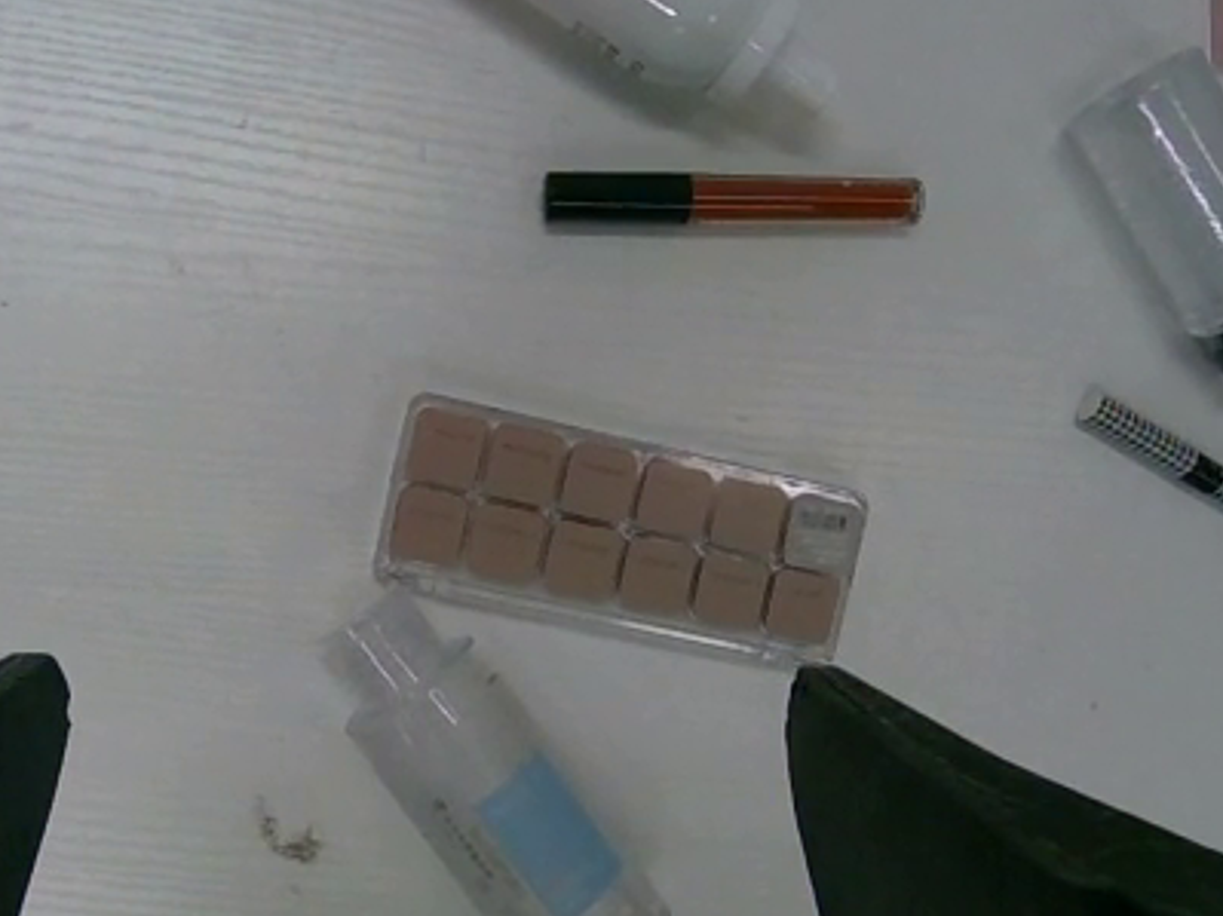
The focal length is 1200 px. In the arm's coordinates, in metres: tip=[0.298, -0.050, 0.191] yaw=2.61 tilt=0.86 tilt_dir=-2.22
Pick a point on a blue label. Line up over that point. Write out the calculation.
Blue label: at (547, 834)
Where the gripper would land: (351, 589)
Gap right in the image ≈ 0.046 m
Gap up in the image ≈ -0.058 m
Image right, in the arm's axes = (cos(yaw), sin(yaw)) = (cos(2.61), sin(2.61)) = (-0.862, 0.507)
Image up, in the arm's axes = (-sin(yaw), cos(yaw)) = (-0.507, -0.862)
Move = gap right × image right + gap up × image up = 0.046 × (-0.862, 0.507) + (-0.058) × (-0.507, -0.862) = (-0.010, 0.073) m
New position = tip + move = (0.298, -0.050) + (-0.010, 0.073) = (0.288, 0.023) m
Distance to move = √((-0.010)² + 0.073²) = 0.074 m
Lined up before the move (within 0.02 m)? 0.074 ≥ 0.02, so no
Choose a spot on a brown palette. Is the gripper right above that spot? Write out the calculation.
Brown palette: at (519, 513)
Where the gripper would land: (351, 589)
Gap right in the image ≈ 0.043 m
Gap up in the image ≈ 0.020 m
Image right, in the arm's axes = (cos(yaw), sin(yaw)) = (cos(2.61), sin(2.61)) = (-0.862, 0.507)
Image up, in the arm's axes = (-sin(yaw), cos(yaw)) = (-0.507, -0.862)
Move = gap right × image right + gap up × image up = 0.043 × (-0.862, 0.507) + 0.020 × (-0.507, -0.862) = (-0.047, 0.005) m
New position = tip + move = (0.298, -0.050) + (-0.047, 0.005) = (0.251, -0.045) m
Distance to move = √((-0.047)² + 0.005²) = 0.047 m
Lined up (within 0.02 m)? 0.047 ≥ 0.02, so no
